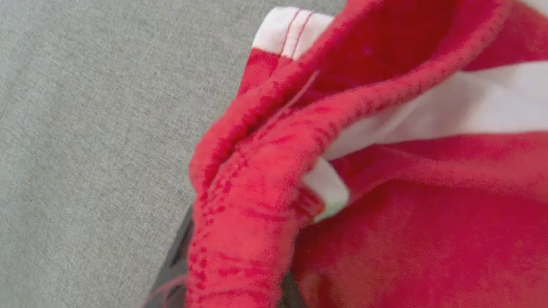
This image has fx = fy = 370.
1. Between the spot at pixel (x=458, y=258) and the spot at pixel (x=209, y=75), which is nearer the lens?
spot at pixel (x=458, y=258)
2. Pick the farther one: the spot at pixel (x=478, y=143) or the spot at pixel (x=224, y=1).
spot at pixel (x=224, y=1)
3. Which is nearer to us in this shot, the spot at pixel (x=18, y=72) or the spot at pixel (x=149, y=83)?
spot at pixel (x=149, y=83)
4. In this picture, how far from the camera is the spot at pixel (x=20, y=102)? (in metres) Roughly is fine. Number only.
0.21
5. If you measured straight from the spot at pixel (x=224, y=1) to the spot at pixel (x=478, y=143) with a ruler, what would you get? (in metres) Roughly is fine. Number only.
0.13
